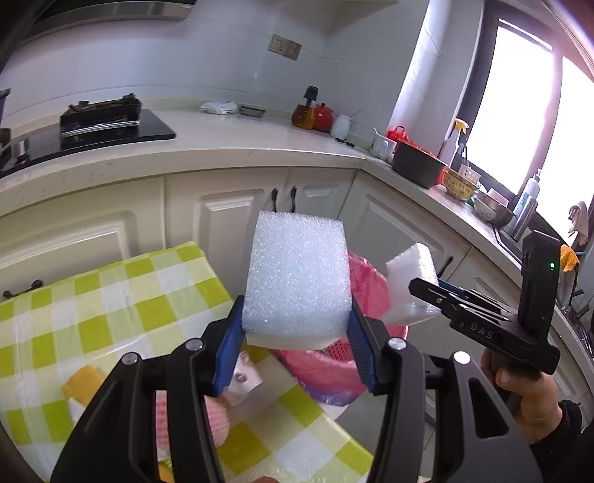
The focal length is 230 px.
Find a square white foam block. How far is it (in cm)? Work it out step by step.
Position in the image: (297, 292)
Opposite edges: (248, 275), (350, 291)
Span in pixels = √((350 - 248)² + (291 - 275)²) = 103 px
Actual span ≈ 5.0 cm
Depth = focal length · actual span / span in pixels = 230 · 5.0 / 103 = 11.2 cm
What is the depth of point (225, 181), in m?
0.434
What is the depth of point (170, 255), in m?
0.395
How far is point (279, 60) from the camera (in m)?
0.811
